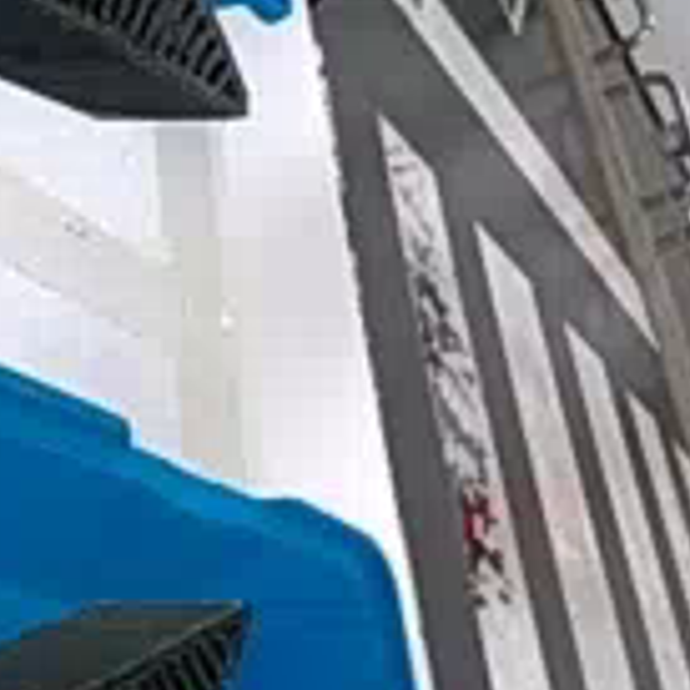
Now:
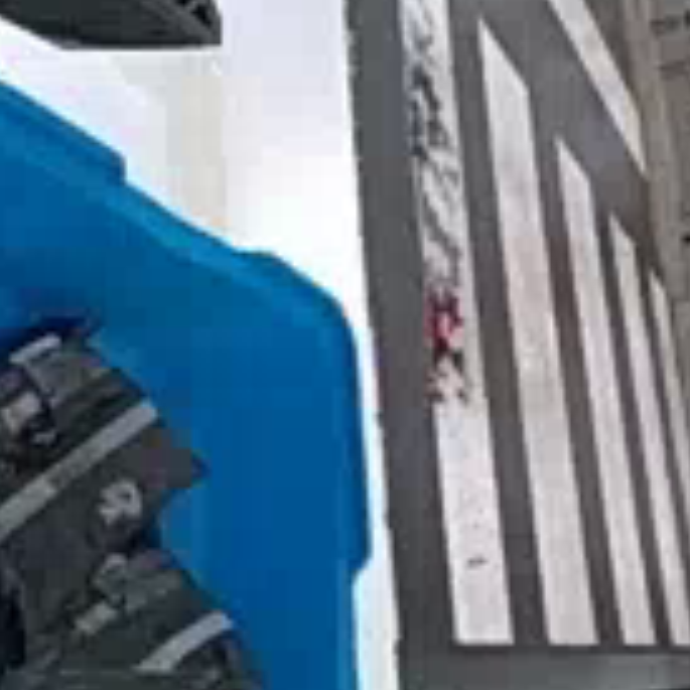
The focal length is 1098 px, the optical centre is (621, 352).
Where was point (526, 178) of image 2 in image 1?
[540, 367]
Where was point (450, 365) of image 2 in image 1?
[489, 566]
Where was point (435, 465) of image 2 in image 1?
[485, 674]
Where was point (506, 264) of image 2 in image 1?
[531, 455]
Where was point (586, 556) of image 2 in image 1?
out of view
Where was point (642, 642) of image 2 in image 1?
out of view
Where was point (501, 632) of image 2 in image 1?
out of view
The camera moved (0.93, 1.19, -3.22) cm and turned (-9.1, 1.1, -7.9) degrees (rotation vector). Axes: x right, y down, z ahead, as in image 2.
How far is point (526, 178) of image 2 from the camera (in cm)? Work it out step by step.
Same point in image 1: (540, 367)
Lens distortion: small
Corrected for the turn = (540, 367) rotated by (9.1, -1.1, 7.9) degrees = (529, 179)
Parallax in x = 529 - 526 = 3 px, too small to triangulate
Depth by eye ≈ 415.7 cm
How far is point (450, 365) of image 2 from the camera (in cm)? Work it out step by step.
Same point in image 1: (489, 566)
Lens distortion: small
Corrected for the turn = (489, 566) rotated by (9.1, -1.1, 7.9) degrees = (454, 369)
Parallax in x = 454 - 450 = 4 px, too small to triangulate
Depth by eye ≈ 301.8 cm
